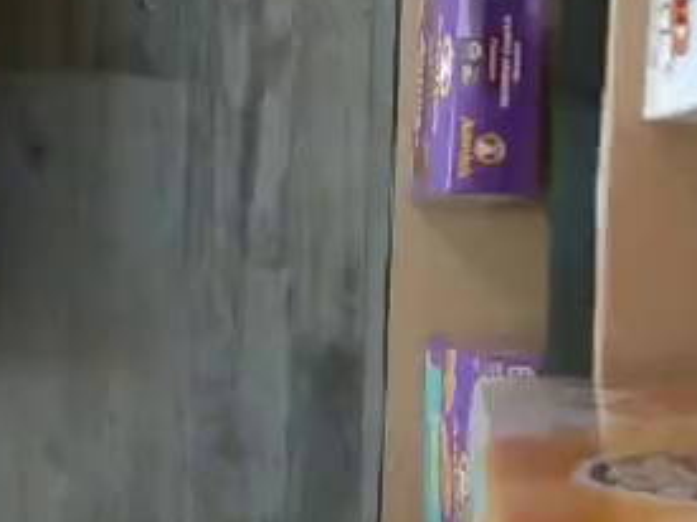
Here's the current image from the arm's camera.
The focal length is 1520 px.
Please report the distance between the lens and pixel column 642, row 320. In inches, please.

Approximately 13.2 inches

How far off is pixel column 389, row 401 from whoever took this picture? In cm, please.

Approximately 99.8 centimeters

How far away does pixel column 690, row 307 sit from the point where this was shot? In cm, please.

Approximately 33.5 centimeters

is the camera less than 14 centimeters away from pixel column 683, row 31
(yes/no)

No

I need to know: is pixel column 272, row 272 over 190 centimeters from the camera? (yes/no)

No

